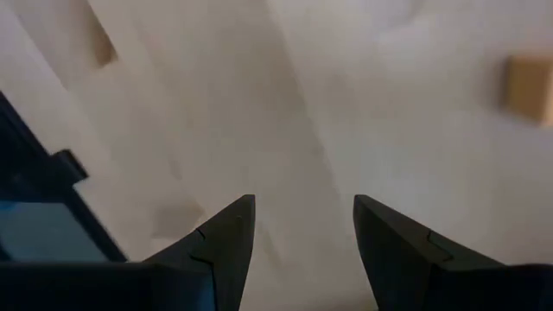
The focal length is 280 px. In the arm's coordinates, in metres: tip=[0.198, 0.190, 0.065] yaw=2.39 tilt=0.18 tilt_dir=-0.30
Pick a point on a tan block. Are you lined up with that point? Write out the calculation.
Tan block: pixel (529, 86)
Spot straight below the gripper: (313, 138)
Gap right in the image ≈ 0.103 m
Gap up in the image ≈ 0.038 m
Image right, in the arm's axes = (cos(yaw), sin(yaw)) = (cos(2.39), sin(2.39)) = (-0.731, 0.683)
Image up, in the arm's axes = (-sin(yaw), cos(yaw)) = (-0.683, -0.731)
Move = gap right * image right + gap up * image up = 0.103 * (-0.731, 0.683) + 0.038 * (-0.683, -0.731) = (-0.101, 0.043) m
Target = tip + move = (0.198, 0.190) + (-0.101, 0.043) = (0.097, 0.233) m
Length of the move = sqrt((-0.101)^2 + 0.043^2) = 0.110 m
Lined up (within 0.02 m)? 0.110 >= 0.02, so no
